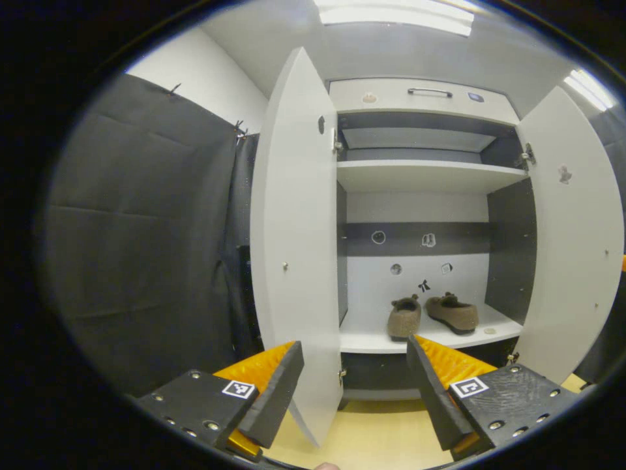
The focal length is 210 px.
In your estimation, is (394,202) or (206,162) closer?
(394,202)

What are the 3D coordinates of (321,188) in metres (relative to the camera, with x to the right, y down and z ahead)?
(0.012, -0.087, 0.337)

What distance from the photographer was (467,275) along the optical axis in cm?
56.3

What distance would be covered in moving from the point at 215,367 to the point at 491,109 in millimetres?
1642

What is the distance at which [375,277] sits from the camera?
0.67 meters

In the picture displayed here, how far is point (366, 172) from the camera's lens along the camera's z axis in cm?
47.7

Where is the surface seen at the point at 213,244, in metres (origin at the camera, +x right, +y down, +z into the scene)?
(-0.520, 0.052, 0.994)

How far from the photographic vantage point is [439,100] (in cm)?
34.7

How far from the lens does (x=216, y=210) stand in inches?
40.61

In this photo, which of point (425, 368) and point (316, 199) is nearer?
point (425, 368)

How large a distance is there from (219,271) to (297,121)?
977 mm

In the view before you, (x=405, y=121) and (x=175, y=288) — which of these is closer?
(x=405, y=121)

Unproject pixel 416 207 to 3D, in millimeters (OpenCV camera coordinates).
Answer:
(344, -106, 632)

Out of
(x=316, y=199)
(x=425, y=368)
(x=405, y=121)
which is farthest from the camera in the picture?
(x=405, y=121)

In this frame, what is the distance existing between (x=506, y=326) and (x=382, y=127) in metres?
0.73

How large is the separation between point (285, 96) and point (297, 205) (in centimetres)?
15.1

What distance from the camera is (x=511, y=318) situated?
13.40 inches

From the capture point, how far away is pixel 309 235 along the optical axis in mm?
283

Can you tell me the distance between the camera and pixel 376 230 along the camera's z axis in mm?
670

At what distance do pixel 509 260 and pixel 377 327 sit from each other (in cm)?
46.7

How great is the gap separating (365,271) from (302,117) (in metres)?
0.58

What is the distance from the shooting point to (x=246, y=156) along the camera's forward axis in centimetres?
113.1

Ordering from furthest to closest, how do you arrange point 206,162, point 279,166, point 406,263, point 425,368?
point 206,162
point 406,263
point 279,166
point 425,368
